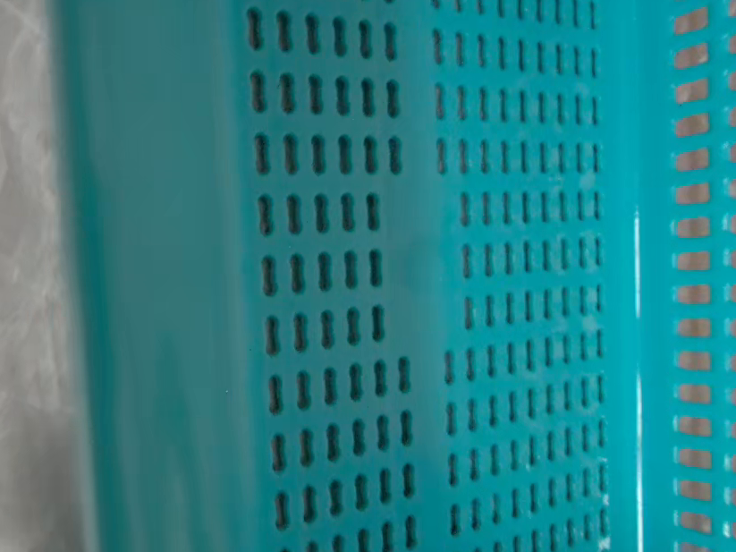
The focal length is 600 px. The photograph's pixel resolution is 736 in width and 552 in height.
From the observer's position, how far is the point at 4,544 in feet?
0.384

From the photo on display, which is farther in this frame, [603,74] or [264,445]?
[603,74]

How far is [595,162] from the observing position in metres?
0.254

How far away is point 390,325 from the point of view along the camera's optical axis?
19.1 centimetres

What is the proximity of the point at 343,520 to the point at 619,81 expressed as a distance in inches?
6.99

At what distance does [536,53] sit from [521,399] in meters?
0.107

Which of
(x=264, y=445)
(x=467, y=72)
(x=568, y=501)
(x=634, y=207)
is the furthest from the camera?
(x=634, y=207)

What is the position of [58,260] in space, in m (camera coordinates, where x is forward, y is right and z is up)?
(0.129, -0.072, 0.004)

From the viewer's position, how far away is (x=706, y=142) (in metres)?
0.255

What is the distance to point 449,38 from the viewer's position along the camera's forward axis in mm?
213

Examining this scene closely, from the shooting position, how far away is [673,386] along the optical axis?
0.257 meters

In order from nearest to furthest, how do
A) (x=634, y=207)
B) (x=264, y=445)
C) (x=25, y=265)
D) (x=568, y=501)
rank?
(x=25, y=265), (x=264, y=445), (x=568, y=501), (x=634, y=207)

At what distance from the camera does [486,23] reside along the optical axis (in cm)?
22.2

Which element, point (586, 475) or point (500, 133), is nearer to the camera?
point (500, 133)

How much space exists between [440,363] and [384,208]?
0.049 metres

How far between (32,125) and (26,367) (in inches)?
2.07

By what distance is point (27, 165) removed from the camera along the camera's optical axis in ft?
0.410

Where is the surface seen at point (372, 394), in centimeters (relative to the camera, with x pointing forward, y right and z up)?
(18.6, 0.0, -3.3)

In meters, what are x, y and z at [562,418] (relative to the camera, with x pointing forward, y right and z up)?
(0.240, 0.062, -0.047)

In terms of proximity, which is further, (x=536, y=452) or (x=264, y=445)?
(x=536, y=452)

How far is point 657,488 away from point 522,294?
0.292 ft

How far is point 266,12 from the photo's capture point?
167 millimetres

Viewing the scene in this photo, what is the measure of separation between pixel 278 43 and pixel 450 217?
7.5 cm
